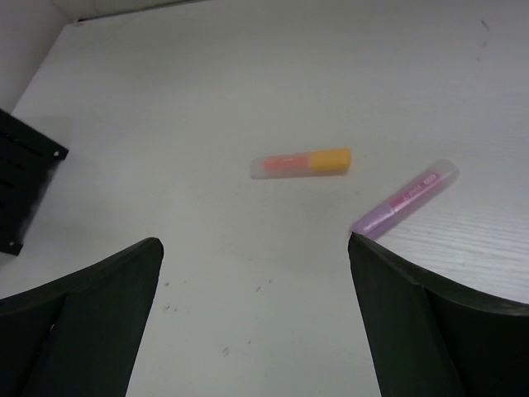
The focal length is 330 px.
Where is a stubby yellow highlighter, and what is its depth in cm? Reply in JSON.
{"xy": [333, 161], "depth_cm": 35.1}
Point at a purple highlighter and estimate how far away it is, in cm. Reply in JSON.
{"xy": [386, 215], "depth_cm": 31.1}
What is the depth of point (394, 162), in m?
0.343
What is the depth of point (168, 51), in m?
0.566
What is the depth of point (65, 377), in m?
0.079
